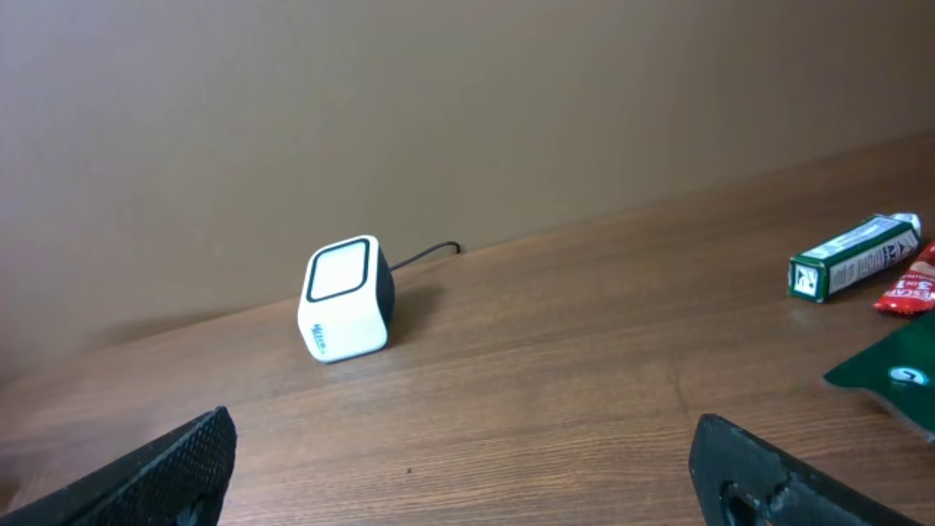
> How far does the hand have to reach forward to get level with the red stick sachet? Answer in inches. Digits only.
8.1
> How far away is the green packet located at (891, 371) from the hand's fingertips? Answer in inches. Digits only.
12.0
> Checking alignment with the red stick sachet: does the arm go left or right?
right
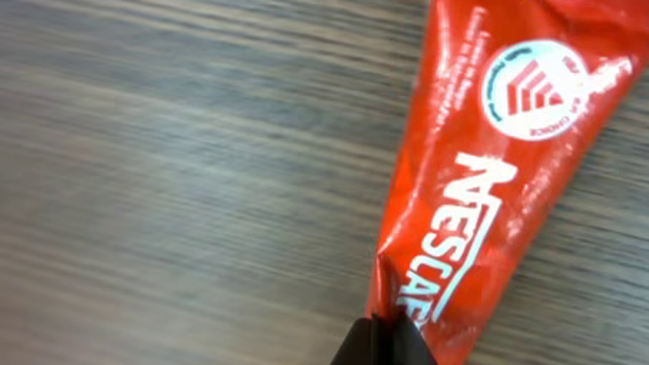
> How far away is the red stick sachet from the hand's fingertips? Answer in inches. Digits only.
2.7
